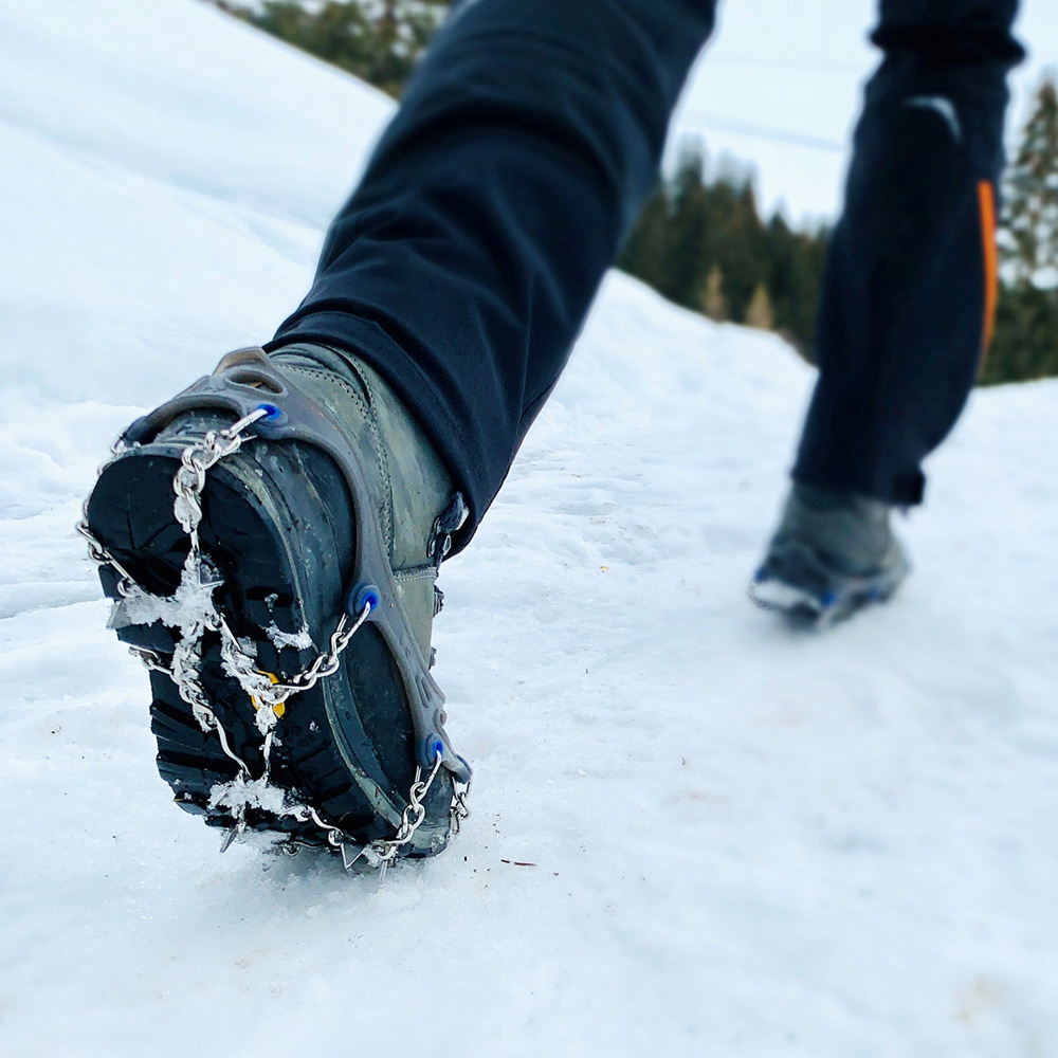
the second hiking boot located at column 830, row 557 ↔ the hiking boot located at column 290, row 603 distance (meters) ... 0.512
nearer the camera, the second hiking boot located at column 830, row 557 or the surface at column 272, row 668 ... surface at column 272, row 668
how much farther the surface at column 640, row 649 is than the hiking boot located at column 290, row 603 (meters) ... 0.444
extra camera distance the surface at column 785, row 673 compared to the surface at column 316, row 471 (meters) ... 0.317
